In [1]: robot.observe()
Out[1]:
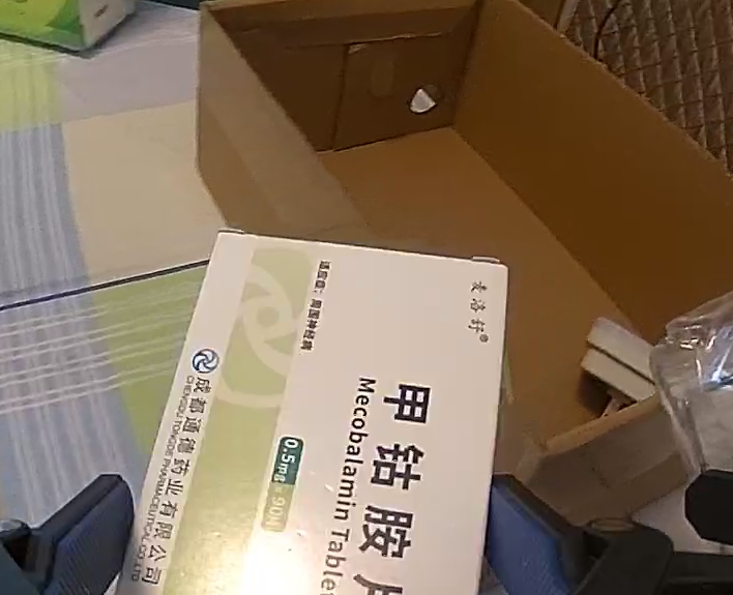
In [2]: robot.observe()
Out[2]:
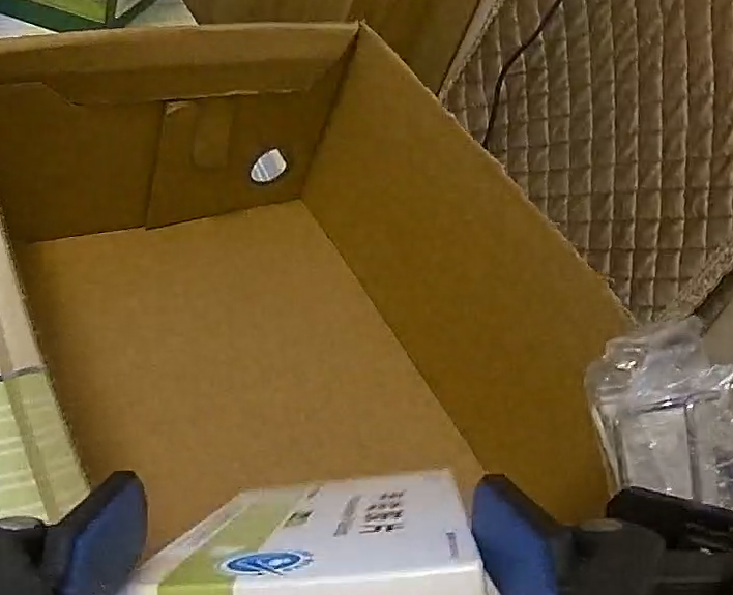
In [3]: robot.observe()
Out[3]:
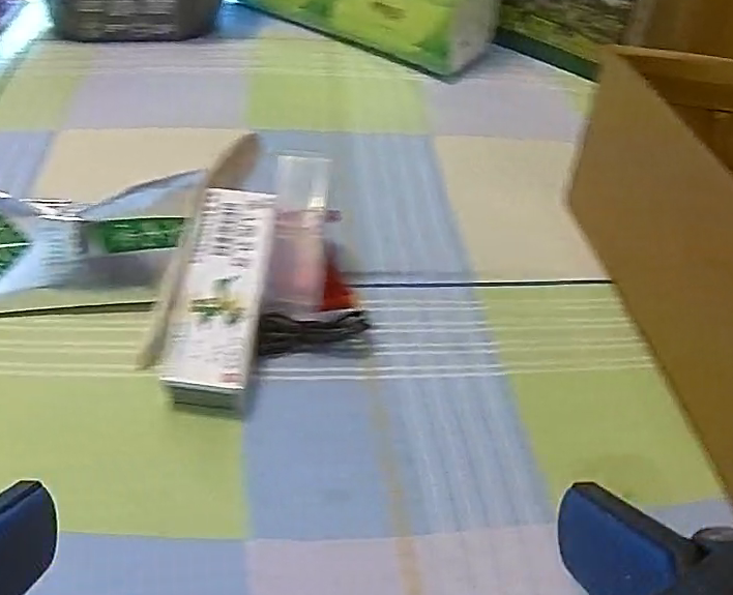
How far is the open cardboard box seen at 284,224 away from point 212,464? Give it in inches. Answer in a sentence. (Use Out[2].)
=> Taking depth into account, the open cardboard box seen at 284,224 and point 212,464 are 6.8 in apart.
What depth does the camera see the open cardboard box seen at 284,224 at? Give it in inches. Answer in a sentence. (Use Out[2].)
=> The range from the camera to the open cardboard box seen at 284,224 is 18.2 in.
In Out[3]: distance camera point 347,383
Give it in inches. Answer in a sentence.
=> From where the picture was taken, point 347,383 is about 15.9 in away.
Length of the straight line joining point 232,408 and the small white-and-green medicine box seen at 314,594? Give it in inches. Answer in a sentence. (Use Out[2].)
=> Between point 232,408 and the small white-and-green medicine box seen at 314,594, the distance is 9.7 in.
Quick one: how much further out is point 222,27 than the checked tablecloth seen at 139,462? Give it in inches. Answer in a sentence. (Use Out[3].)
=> The difference in camera distance, point 222,27 minus the checked tablecloth seen at 139,462, is 14.4 in.
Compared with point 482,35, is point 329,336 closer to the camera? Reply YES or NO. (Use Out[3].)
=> YES
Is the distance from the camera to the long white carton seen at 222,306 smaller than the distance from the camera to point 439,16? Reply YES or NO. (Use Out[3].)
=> YES
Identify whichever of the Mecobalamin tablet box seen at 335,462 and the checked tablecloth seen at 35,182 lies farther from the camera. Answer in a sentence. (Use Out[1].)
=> Comparing the Mecobalamin tablet box seen at 335,462 with the checked tablecloth seen at 35,182, the object at greater depth is the checked tablecloth.
